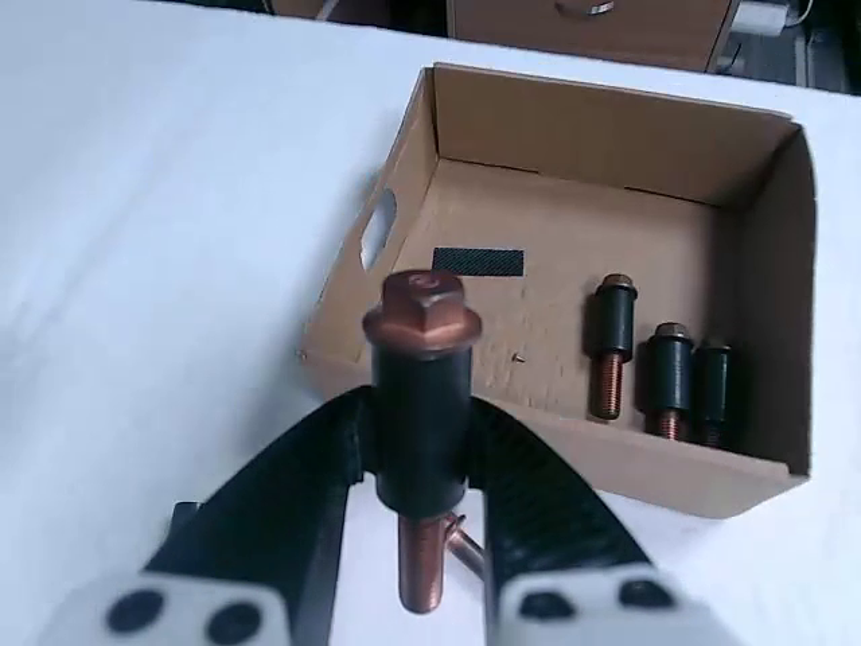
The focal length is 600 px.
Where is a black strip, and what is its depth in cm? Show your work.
Pixel: (478, 263)
Edge pixels: (432, 262), (523, 262)
Span in the image = 523 - 432 = 91 px
Real span: about 5.2 cm
Depth = focal length * real span / span in the image = 600 * 5.2 / 91 = 34.3 cm
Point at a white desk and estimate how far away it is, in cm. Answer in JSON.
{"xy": [163, 162], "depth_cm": 40.6}
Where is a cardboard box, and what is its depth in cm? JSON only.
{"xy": [592, 121], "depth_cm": 33.3}
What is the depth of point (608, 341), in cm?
29.7
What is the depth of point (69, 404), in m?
0.315
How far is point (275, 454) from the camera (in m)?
0.114
